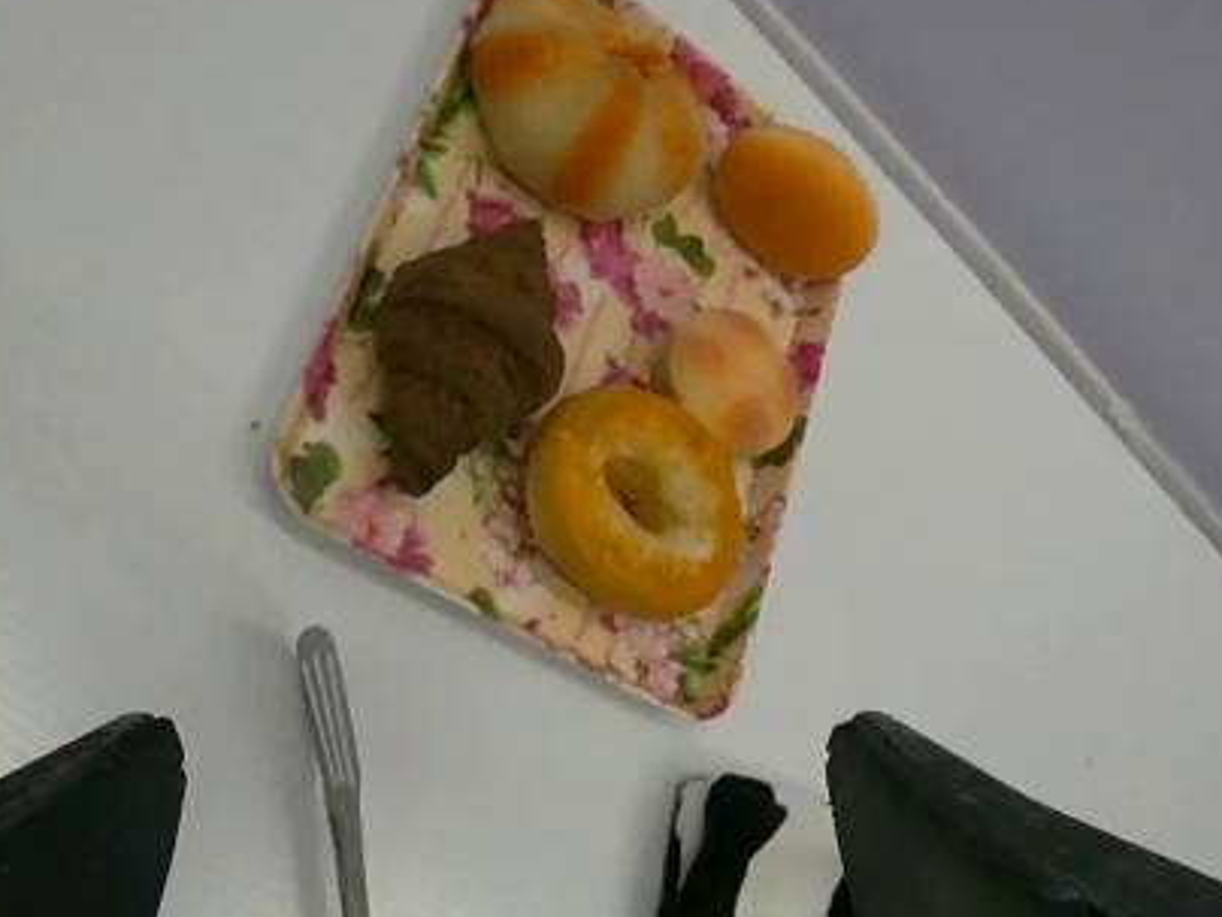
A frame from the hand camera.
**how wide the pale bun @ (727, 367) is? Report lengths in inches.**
Something like 2.5 inches.

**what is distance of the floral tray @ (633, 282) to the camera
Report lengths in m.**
Looks like 0.509 metres.

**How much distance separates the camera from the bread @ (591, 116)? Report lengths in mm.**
About 453 millimetres from the camera.

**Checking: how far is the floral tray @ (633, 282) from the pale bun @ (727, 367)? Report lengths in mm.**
About 61 millimetres apart.

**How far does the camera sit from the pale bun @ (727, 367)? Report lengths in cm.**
Somewhere near 48.3 centimetres.

